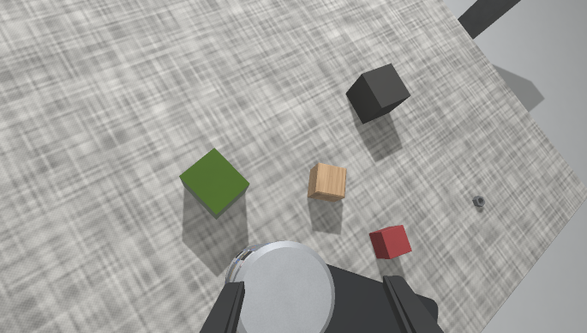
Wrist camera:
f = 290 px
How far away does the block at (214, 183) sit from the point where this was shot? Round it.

approx. 26 centimeters

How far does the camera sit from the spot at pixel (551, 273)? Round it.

approx. 122 centimeters

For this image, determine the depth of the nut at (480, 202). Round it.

approx. 38 centimeters

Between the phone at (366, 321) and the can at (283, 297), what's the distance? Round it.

approx. 17 centimeters

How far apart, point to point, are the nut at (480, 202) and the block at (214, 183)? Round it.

approx. 34 centimeters

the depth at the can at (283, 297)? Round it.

approx. 18 centimeters

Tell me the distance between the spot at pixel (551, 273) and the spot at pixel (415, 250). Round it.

approx. 134 centimeters

